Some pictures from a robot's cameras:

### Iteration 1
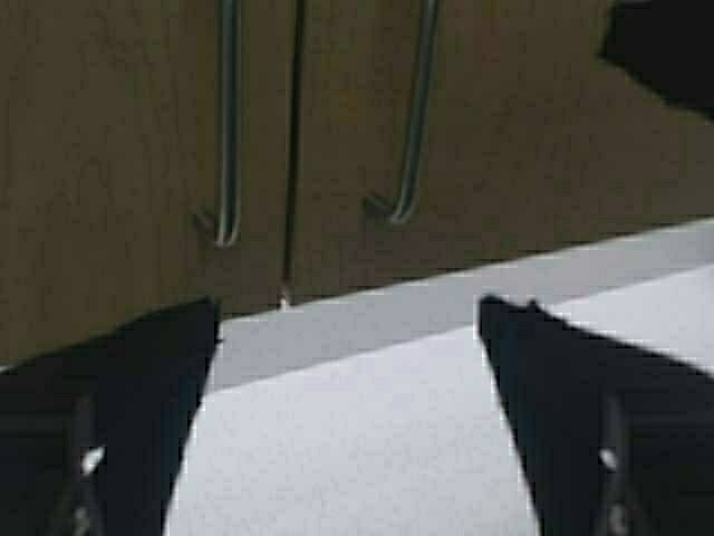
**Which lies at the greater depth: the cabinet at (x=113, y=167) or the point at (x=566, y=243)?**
The point at (x=566, y=243).

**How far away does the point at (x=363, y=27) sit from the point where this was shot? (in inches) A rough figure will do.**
11 inches.

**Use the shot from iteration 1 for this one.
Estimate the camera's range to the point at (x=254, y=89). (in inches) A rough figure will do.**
10 inches.

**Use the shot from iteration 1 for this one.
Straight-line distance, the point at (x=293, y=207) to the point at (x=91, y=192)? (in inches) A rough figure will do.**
3 inches.


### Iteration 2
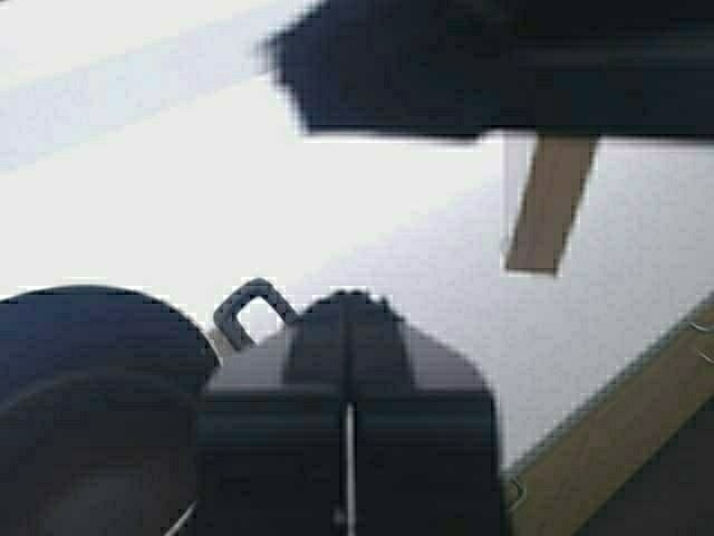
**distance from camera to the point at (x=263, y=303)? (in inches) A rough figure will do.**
24 inches.

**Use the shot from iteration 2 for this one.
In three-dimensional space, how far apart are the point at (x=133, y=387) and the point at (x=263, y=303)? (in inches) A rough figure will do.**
5 inches.

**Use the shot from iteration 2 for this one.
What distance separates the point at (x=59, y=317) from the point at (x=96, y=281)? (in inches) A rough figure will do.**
5 inches.

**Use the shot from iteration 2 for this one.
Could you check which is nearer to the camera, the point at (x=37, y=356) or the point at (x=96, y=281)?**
The point at (x=37, y=356).

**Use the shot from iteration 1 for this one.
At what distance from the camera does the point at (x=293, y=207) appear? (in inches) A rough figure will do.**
11 inches.

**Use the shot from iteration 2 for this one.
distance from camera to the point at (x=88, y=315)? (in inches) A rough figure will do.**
20 inches.

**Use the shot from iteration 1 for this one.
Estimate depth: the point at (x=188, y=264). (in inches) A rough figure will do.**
11 inches.

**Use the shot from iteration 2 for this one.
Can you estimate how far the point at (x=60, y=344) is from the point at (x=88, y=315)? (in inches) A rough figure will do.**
1 inch.

